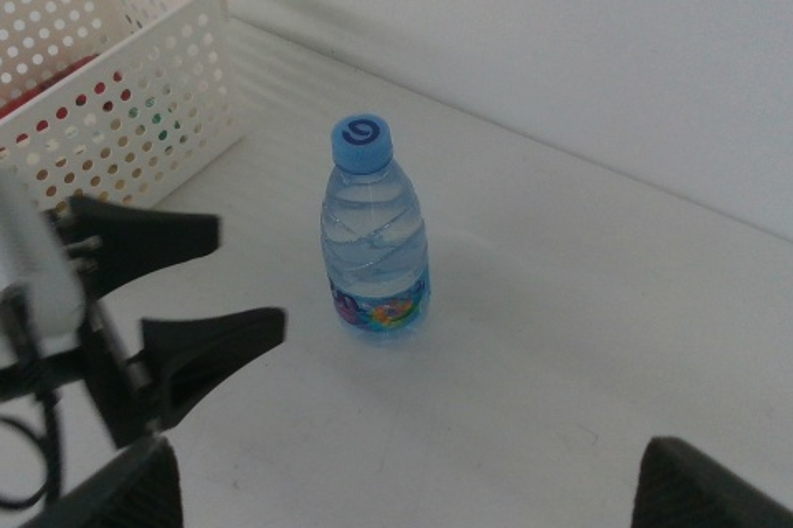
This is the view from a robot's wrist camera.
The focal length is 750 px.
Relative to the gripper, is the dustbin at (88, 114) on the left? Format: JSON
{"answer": true}
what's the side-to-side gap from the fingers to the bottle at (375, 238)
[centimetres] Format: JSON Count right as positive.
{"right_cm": -0.3}
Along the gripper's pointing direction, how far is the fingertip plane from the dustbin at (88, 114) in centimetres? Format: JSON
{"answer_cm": 40.5}
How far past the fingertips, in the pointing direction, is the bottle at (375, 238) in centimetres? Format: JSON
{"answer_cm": 30.2}
